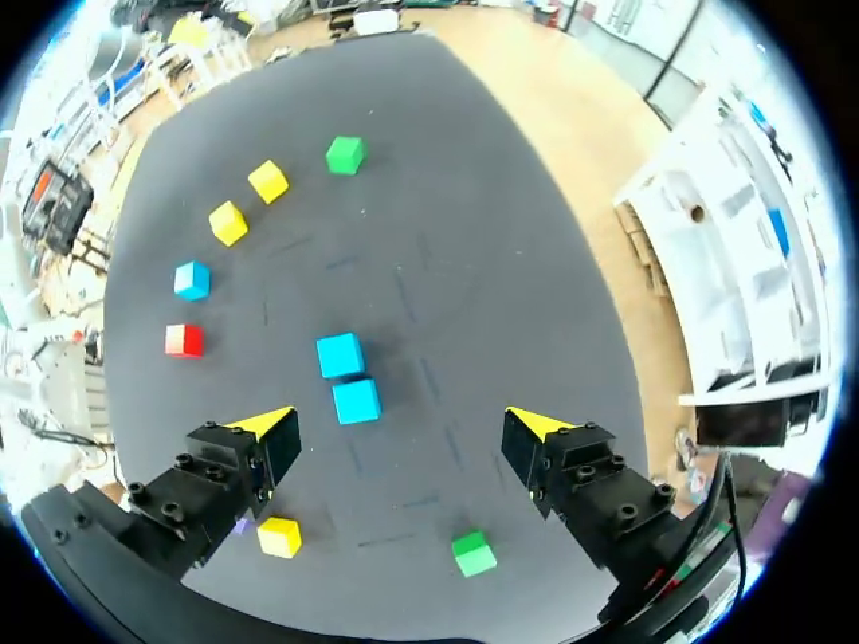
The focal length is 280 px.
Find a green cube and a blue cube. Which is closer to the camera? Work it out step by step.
Green cube: pixel (344, 157), depth: about 26.0 cm
Blue cube: pixel (341, 358), depth: about 21.1 cm
Compare the depths: 21.1 < 26.0
Closer to the camera: blue cube
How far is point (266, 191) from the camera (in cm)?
26.1
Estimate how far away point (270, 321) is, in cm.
24.7
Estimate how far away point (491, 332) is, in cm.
24.5
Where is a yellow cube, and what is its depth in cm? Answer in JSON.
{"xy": [266, 180], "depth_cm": 25.3}
